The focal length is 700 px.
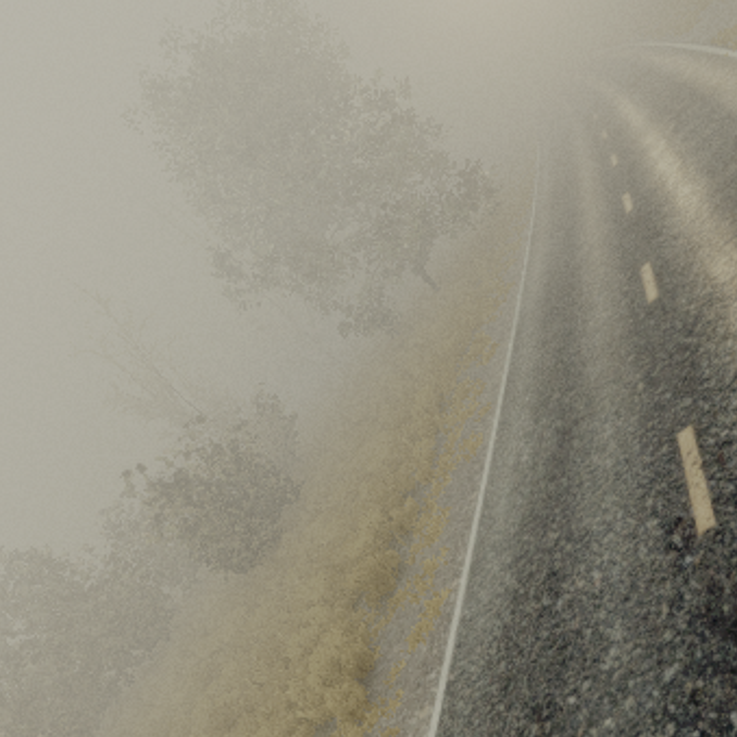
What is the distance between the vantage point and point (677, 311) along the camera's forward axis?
8.43m

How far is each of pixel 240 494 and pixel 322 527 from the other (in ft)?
19.3

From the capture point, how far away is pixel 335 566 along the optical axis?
14.1 meters

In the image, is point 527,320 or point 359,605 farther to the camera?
point 527,320

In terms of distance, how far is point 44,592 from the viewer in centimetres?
2569

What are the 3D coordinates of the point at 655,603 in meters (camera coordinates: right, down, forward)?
(2.25, 1.85, 5.08)

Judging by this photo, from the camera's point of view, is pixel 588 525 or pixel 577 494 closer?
pixel 588 525

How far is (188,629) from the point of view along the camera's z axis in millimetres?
25479

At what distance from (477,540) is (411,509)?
3720 millimetres

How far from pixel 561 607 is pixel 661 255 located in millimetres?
6356

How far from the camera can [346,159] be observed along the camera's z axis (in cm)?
2915

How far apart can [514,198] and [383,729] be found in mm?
30561

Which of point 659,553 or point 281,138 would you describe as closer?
point 659,553

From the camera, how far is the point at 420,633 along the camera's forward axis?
9.01 meters

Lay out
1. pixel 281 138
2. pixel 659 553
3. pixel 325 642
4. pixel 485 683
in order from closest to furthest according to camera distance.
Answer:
pixel 659 553
pixel 485 683
pixel 325 642
pixel 281 138

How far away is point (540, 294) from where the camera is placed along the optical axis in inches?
612

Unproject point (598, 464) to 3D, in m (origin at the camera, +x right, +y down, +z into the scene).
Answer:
(2.60, 1.09, 7.48)

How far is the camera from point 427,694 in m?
7.79

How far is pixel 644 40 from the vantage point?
113 feet

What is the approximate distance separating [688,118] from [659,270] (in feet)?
23.4

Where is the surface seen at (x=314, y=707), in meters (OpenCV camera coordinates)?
(-0.74, 4.85, 9.86)

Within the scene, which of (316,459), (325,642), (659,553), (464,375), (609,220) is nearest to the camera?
(659,553)

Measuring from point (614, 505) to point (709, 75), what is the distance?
561 inches
